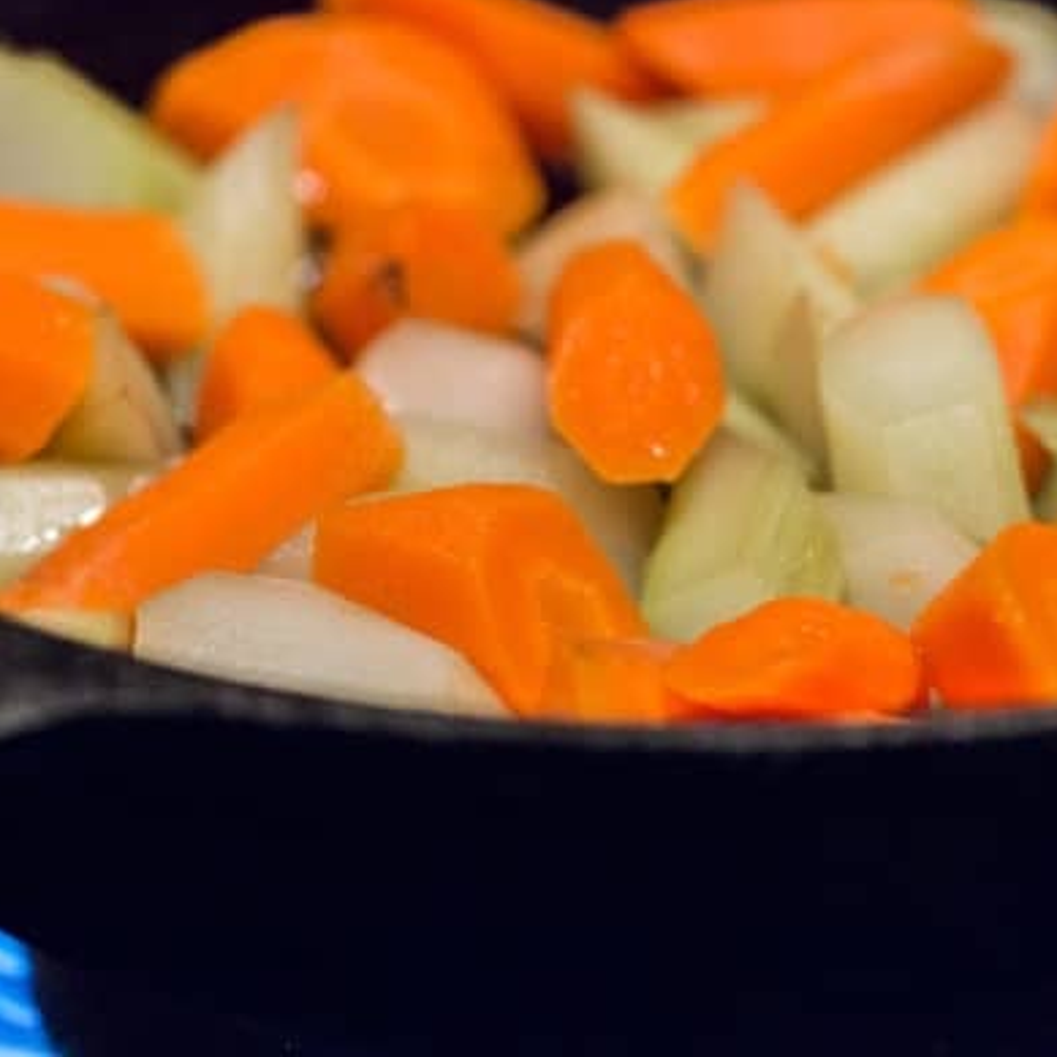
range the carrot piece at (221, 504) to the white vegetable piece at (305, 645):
37 mm.
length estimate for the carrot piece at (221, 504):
47 mm.
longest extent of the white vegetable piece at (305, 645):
38 mm.
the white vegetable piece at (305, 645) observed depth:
374 mm.
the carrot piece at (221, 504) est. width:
14 mm.
